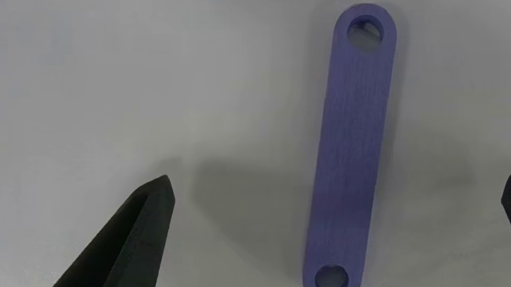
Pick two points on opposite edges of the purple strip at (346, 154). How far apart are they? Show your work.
Real size ≈ 1.8 cm
Endpoints: (318, 151), (380, 159)
Size in the image = √((380 - 318)² + (159 - 151)²) = 63 px
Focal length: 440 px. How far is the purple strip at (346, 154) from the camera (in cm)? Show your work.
Depth = focal length × real size / size in the image = 440 × 1.8 / 63 = 12.6 cm
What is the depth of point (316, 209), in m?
0.13
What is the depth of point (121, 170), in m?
0.14
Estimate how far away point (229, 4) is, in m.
0.13
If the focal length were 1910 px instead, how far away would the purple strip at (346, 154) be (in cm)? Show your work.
Depth = focal length × real size / size in the image = 1910 × 1.8 / 63 = 54.6 cm
